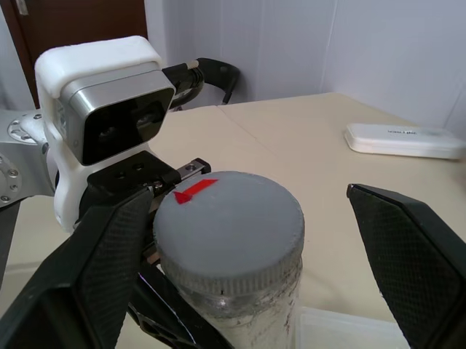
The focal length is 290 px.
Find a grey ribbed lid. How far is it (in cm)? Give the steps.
Position in the image: (231, 241)
Edge pixels: (154, 233), (303, 233)
Span in pixels = 303 - 154 = 149 px
Actual span: about 4.7 cm
Distance from the camera = focal length * actual span / span in pixels = 290 * 4.7 / 149 = 9.1 cm
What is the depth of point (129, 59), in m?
0.108
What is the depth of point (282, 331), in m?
0.106
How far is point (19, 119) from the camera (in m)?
0.188
